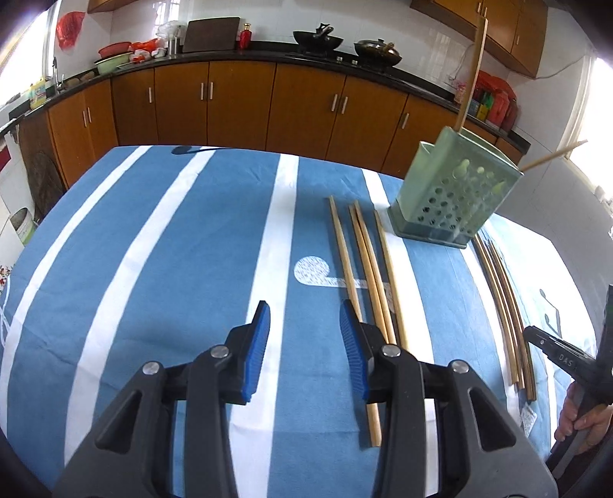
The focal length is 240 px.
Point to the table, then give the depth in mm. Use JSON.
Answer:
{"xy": [153, 249], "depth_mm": 190}

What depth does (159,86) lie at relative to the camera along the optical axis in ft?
3.111

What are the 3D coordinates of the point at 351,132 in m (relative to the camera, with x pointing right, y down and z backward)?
(0.271, -0.697, -1.258)

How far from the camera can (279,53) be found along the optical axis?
1.085 meters

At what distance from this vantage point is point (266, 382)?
0.457ft

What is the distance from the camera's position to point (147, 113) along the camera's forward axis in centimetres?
107.2

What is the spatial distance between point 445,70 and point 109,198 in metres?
2.237

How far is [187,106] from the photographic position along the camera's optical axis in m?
1.084

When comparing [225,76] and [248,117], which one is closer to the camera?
[225,76]

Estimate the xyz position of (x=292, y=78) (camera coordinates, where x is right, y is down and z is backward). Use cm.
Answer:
(-7.2, -92.0, -101.9)

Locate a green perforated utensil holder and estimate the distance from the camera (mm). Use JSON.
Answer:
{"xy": [452, 191], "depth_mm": 216}

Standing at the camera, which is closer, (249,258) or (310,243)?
(249,258)

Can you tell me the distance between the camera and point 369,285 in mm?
209

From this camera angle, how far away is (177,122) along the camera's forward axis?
1.155 meters

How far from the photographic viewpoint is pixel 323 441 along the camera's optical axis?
4.57 inches

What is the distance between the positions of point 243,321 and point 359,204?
20.7cm

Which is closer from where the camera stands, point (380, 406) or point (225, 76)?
point (380, 406)

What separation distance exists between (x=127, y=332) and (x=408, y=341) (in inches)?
8.99

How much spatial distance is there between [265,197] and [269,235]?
62mm
